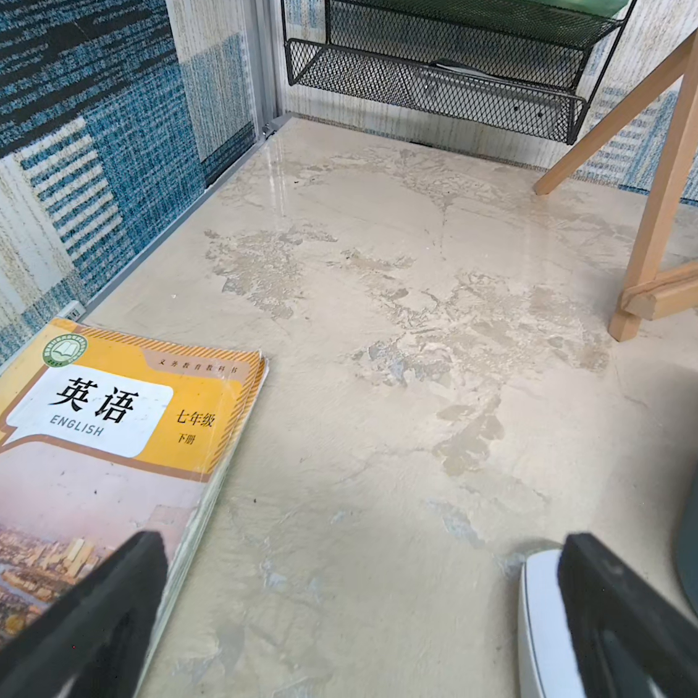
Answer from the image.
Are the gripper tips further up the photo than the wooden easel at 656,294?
No

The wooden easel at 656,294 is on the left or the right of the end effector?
Right

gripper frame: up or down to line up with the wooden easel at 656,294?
Down

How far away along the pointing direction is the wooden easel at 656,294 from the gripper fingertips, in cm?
21.9 cm

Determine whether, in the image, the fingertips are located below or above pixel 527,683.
Above

